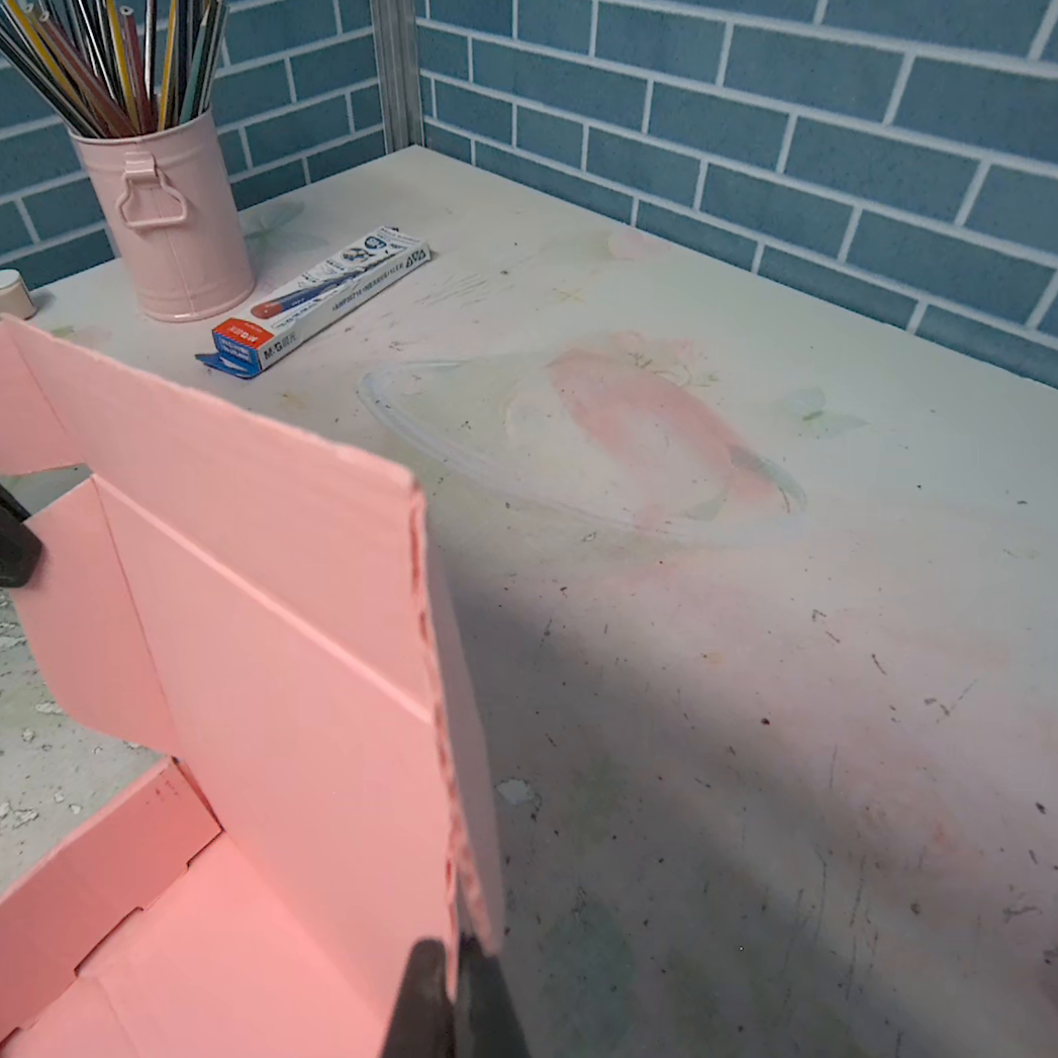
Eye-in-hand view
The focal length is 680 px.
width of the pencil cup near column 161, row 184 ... 8.8 cm
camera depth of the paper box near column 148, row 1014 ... 22.0 cm
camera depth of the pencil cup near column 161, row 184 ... 45.4 cm
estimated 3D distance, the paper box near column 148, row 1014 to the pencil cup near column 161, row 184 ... 45.4 cm
